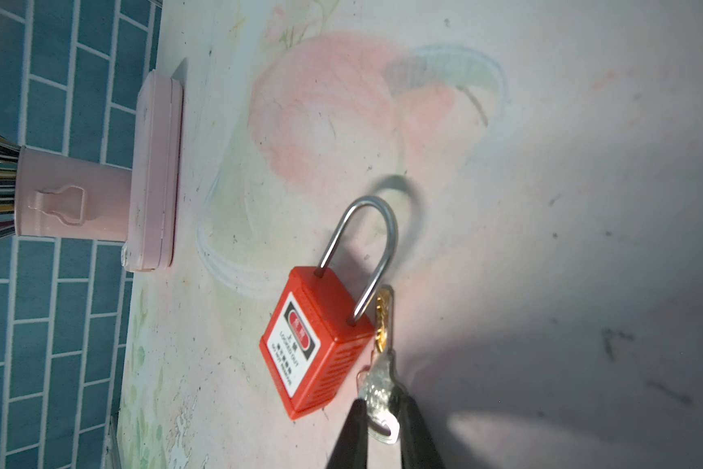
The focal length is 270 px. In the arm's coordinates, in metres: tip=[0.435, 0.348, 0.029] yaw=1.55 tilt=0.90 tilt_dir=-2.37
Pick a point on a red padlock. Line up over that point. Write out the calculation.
Red padlock: at (316, 351)
Going straight down, the gripper lands at: (390, 406)
Gap right in the picture ≈ -0.020 m
Gap up in the picture ≈ 0.018 m
Picture right, in the arm's axes = (cos(yaw), sin(yaw)) = (cos(1.55), sin(1.55)) = (0.021, 1.000)
Picture up, in the arm's axes = (-sin(yaw), cos(yaw)) = (-1.000, 0.021)
Move = gap right × picture right + gap up × picture up = -0.020 × (0.021, 1.000) + 0.018 × (-1.000, 0.021) = (-0.018, -0.020) m
New position = tip + move = (0.435, 0.348) + (-0.018, -0.020) = (0.417, 0.328) m
Distance to move = √((-0.018)² + (-0.020)²) = 0.027 m
Lined up before moving (within 0.02 m)? 0.027 ≥ 0.02, so no
